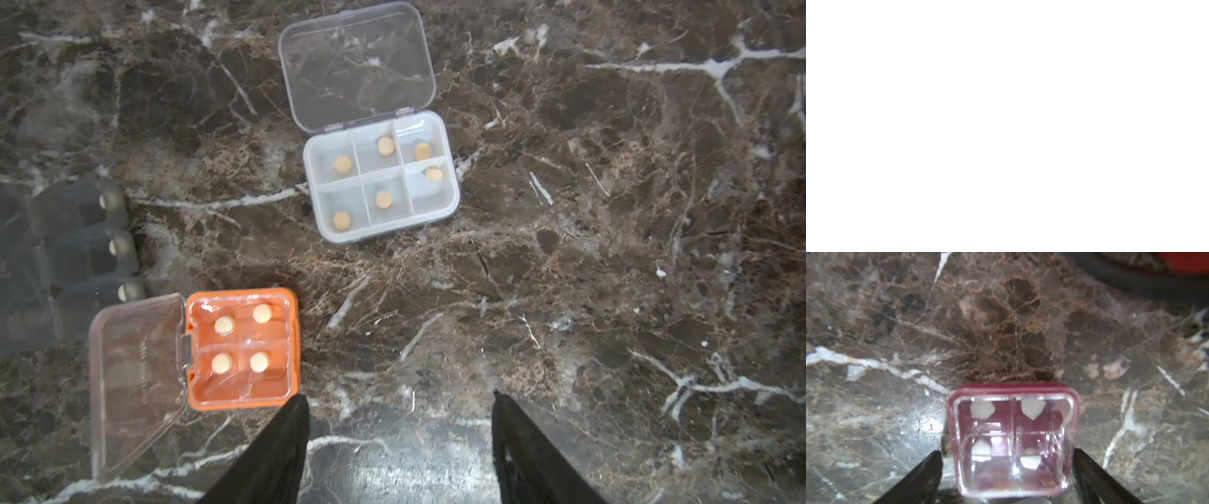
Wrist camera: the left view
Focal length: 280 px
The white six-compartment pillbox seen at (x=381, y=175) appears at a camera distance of 18 cm.
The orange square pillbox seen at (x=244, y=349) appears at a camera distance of 18 cm.
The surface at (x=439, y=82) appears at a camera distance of 20 cm.
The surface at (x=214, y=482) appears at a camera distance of 19 cm.
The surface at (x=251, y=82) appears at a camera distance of 20 cm.
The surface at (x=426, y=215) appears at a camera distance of 18 cm.
